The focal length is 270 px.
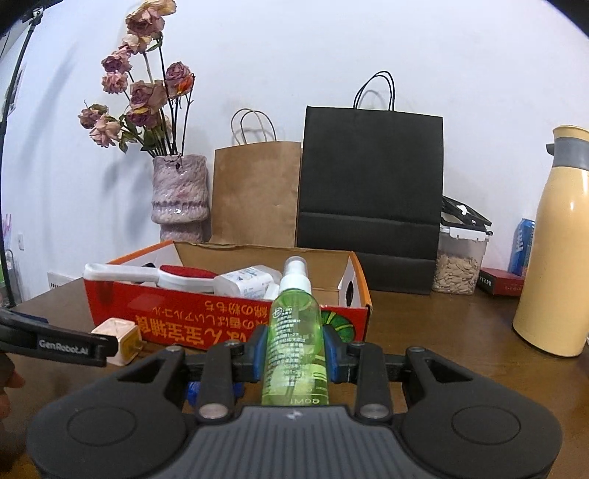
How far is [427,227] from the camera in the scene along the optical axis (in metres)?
0.431

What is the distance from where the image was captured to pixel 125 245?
726 mm

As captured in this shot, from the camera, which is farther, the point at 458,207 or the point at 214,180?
the point at 214,180

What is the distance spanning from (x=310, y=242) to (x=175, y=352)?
0.412 metres

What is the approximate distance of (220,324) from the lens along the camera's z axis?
24.4cm

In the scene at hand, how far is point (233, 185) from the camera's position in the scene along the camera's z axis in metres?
0.549

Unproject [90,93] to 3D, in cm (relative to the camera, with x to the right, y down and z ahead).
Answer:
(-73.8, -62.1, 62.3)

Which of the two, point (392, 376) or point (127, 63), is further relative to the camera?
point (127, 63)

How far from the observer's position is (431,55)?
1.404 feet

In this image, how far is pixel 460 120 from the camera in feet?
1.513

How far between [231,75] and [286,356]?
0.675 metres

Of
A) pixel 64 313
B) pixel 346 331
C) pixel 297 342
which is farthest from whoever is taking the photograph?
pixel 64 313

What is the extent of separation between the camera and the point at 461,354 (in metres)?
0.265

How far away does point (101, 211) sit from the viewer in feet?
2.363

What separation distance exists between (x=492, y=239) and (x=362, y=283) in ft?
1.489

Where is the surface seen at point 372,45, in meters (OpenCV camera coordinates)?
(0.175, -0.499, 0.454)

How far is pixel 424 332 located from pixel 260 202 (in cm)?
37.8

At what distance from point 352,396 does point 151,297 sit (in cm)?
20.9

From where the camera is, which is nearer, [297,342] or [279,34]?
[297,342]

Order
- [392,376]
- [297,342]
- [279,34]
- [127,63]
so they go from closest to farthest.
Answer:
[392,376] → [297,342] → [127,63] → [279,34]

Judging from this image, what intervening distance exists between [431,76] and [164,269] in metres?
0.649

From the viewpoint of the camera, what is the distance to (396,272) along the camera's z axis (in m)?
0.460

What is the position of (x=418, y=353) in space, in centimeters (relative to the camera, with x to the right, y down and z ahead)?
(4.3, 3.1, 8.6)
